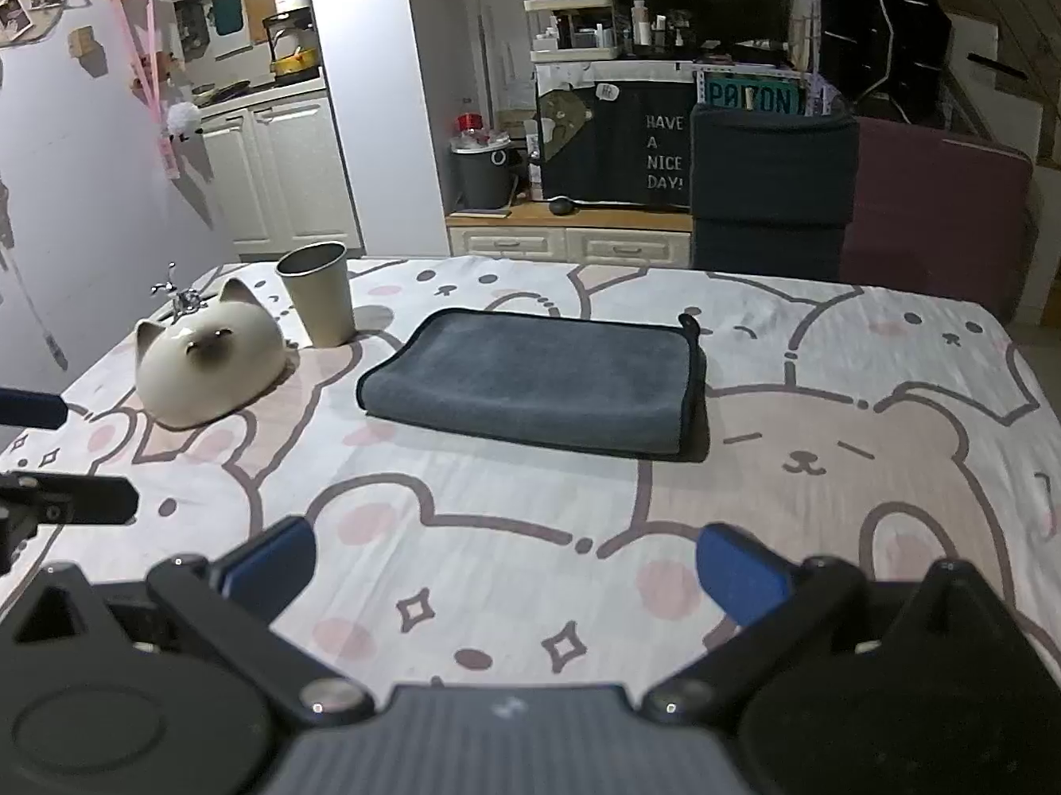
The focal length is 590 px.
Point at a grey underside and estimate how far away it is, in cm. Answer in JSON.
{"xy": [496, 375], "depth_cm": 55.0}
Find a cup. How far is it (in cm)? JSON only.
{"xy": [328, 314], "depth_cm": 62.8}
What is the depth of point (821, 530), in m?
0.374
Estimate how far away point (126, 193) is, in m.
1.001
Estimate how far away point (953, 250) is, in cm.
156.3
